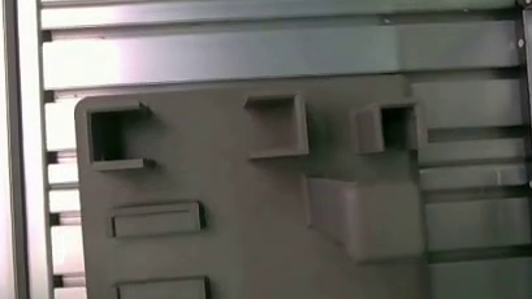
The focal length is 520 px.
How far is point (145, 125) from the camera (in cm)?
33.0
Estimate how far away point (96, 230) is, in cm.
32.6
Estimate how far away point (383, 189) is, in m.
0.193
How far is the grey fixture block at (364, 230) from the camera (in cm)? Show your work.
Physical size ~ 2.9 cm
Edges: (364, 183), (364, 261)
Size in the image = 261 - 183 = 78 px
Depth = focal length * physical size / size in the image = 520 * 2.9 / 78 = 19.3 cm
